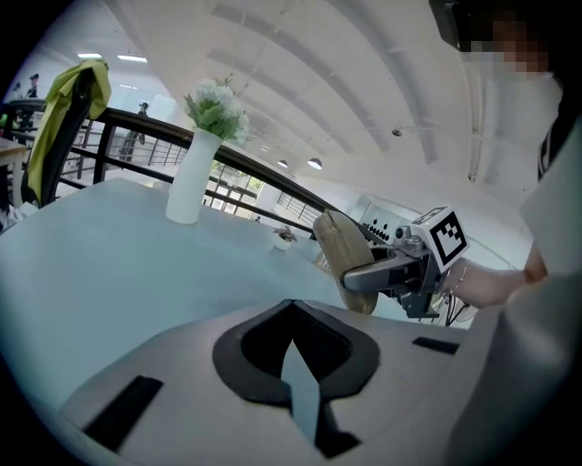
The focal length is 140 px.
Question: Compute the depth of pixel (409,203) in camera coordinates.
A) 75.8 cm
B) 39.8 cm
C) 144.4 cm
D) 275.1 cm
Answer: D

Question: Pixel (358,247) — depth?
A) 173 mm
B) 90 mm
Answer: A

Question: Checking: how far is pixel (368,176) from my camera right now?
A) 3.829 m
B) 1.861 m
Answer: A

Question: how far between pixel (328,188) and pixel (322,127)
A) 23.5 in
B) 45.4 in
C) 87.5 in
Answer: C

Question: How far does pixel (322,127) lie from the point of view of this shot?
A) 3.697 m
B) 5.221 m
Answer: A

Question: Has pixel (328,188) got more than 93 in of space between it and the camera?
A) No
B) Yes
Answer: B

